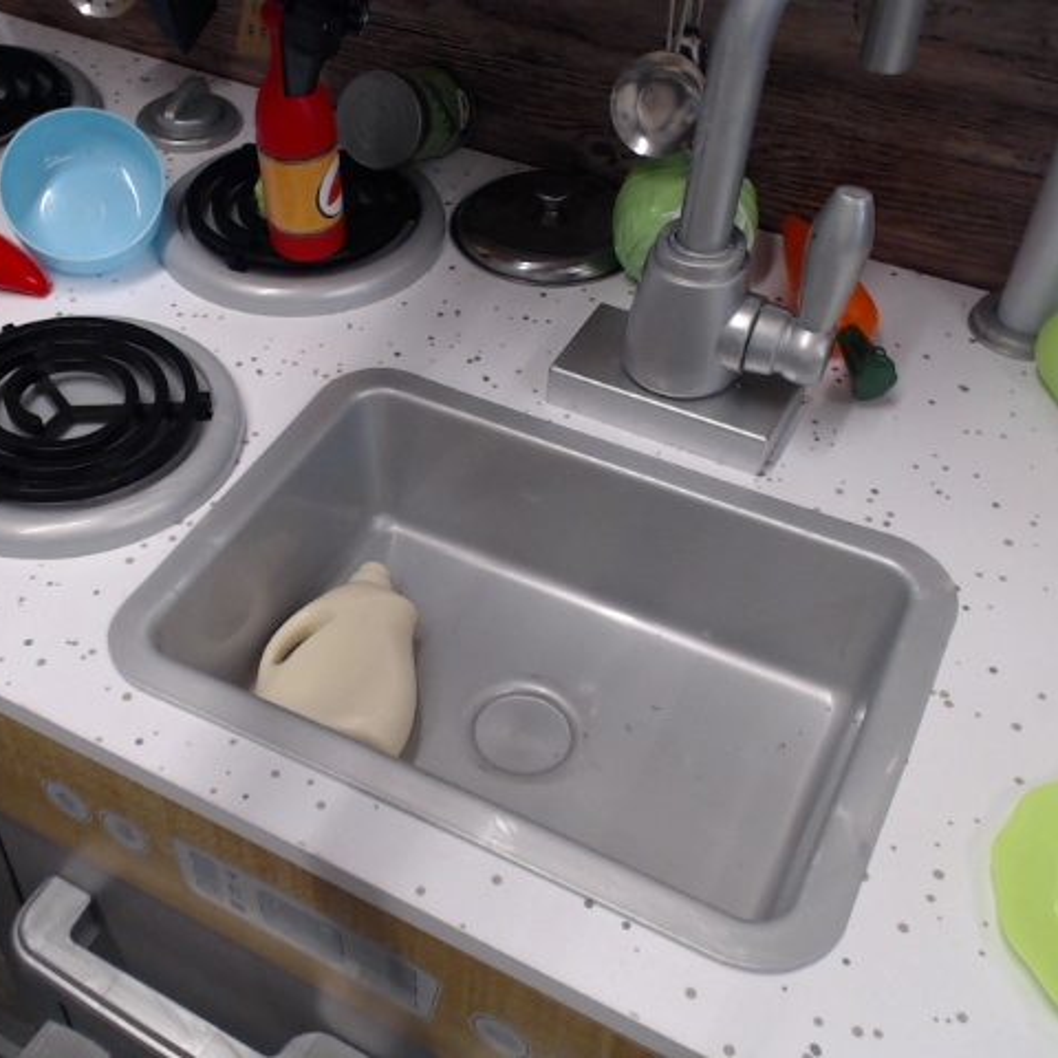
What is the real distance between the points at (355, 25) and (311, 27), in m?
0.016
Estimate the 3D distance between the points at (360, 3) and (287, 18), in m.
0.026
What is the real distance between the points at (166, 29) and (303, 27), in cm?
7.3
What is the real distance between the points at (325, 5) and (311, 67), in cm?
2.9
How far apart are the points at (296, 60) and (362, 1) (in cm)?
3.4
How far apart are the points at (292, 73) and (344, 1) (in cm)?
4.2
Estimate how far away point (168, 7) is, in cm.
50.0
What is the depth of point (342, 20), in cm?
46.5
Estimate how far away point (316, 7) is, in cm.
45.8
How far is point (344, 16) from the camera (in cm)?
46.3
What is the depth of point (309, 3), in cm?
45.8
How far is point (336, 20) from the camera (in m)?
0.467
